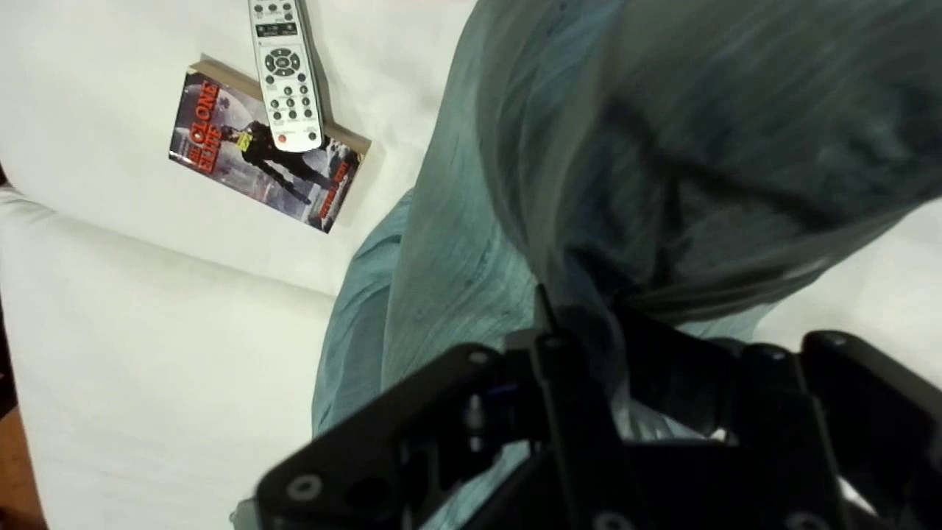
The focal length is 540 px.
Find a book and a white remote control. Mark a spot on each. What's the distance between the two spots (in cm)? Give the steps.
Book: at (299, 182), depth: about 54.6 cm
White remote control: at (299, 131), depth: about 50.2 cm
Gap in the image plane: about 4.3 cm
Depth gap = 54.6 - 50.2 = 4.4 cm
Total distance = sqrt(gap in the image plane^2 + depth gap^2) = sqrt(4.3^2 + 4.4^2) = 6.2 cm
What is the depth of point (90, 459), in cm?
90.1
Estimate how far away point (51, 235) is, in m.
0.66
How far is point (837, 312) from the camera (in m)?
0.59
